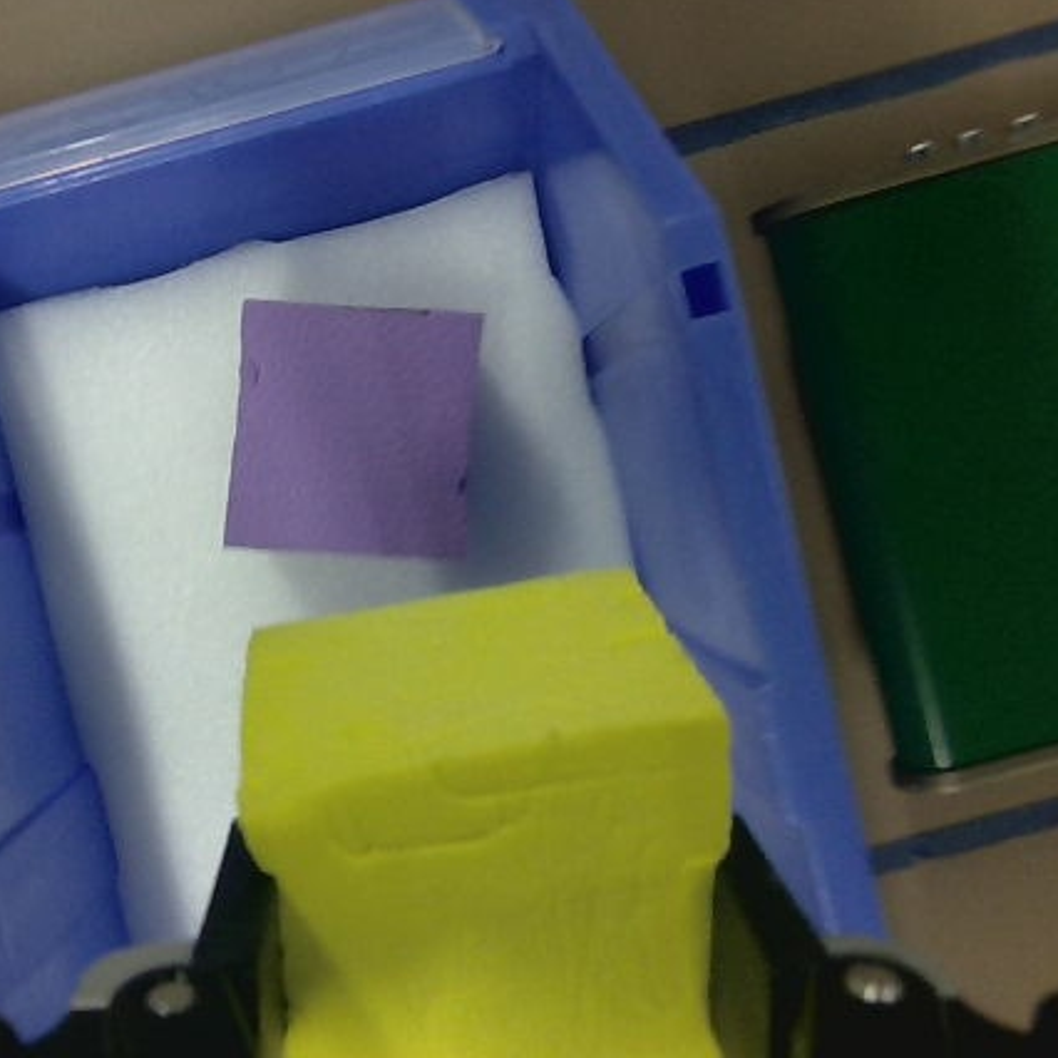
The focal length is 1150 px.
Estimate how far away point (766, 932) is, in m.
0.124
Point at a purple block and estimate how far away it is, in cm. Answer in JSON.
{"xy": [356, 428], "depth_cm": 30.6}
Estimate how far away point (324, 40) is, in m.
0.367
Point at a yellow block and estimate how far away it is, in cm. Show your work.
Position in the image: (488, 820)
Edges: (239, 813), (728, 813)
Apparent size = 728 - 239 = 489 px
True size: about 5.7 cm
Distance from the camera = focal length * true size / apparent size = 1150 * 5.7 / 489 = 13.4 cm
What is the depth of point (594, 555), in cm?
35.4
